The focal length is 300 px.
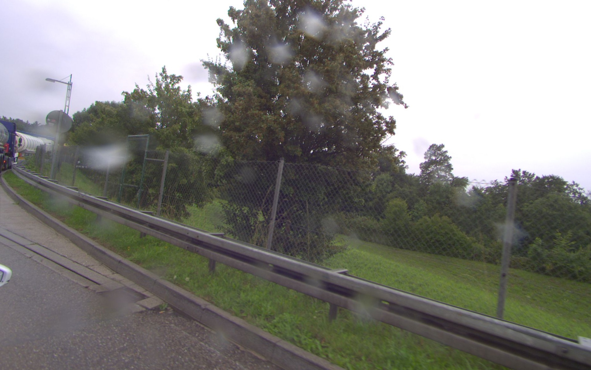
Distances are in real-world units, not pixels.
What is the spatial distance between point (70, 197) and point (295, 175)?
5.61 metres

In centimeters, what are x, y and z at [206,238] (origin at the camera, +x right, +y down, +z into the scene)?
(-1199, 572, 4018)

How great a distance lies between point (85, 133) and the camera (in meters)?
42.8

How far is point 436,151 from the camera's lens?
212 ft

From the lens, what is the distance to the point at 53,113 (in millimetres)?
10587

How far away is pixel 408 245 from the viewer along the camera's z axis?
40.1m

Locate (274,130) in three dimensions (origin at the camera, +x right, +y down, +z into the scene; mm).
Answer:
(-604, -1607, 8096)

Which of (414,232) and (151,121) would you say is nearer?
(151,121)

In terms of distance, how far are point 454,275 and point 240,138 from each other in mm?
32303

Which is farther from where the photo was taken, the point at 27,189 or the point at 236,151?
the point at 27,189

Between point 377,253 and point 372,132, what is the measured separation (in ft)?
96.4

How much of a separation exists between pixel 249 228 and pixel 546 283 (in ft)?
111

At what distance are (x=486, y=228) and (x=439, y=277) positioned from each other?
29008mm

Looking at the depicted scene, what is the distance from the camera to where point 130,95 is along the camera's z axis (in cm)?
2004

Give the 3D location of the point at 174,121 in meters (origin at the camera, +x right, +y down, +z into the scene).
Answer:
(-8.52, -4.82, 21.26)

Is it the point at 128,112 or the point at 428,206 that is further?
the point at 428,206

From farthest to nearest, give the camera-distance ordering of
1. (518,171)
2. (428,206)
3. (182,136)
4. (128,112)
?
(518,171) → (428,206) → (182,136) → (128,112)

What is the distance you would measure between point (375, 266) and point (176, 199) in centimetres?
2027

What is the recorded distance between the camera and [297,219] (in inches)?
510

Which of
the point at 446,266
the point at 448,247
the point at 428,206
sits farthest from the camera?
the point at 428,206

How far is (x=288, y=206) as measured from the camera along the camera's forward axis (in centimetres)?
981

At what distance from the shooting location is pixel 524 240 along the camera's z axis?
48.2 metres

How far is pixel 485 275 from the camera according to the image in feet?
107
